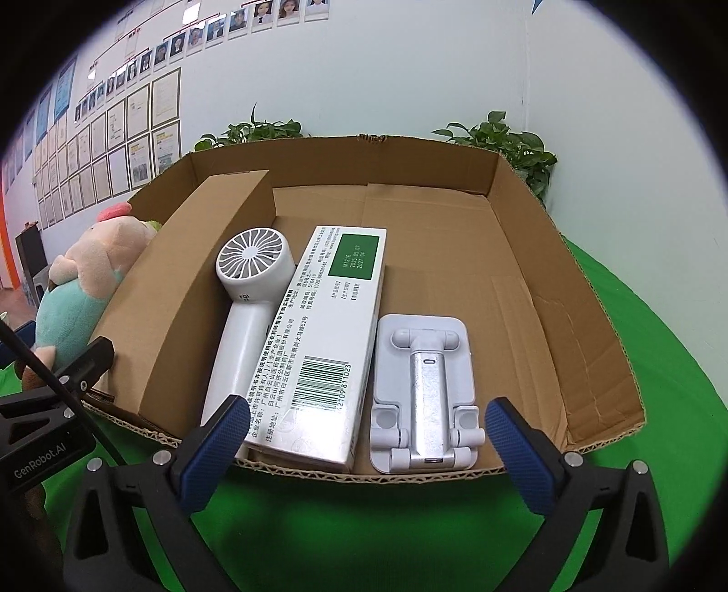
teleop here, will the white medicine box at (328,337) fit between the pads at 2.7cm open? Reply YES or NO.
NO
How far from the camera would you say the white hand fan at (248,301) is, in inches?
6.8in
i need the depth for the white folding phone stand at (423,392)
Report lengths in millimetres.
146mm
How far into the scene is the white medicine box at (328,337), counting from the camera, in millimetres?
154mm
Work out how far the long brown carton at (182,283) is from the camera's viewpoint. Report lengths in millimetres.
150mm
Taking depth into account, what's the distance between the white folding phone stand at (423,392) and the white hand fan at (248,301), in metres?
0.123m
